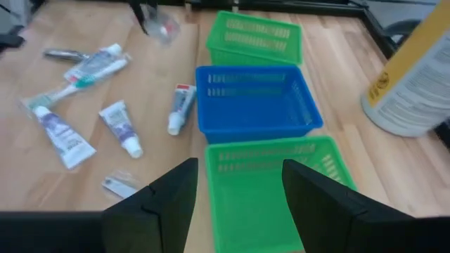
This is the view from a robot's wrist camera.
How far off is the toothbrush at x=46, y=99 from the hand's fingertips? [millimeters] Reply in plain English.
Answer:
My estimate: 345 mm.
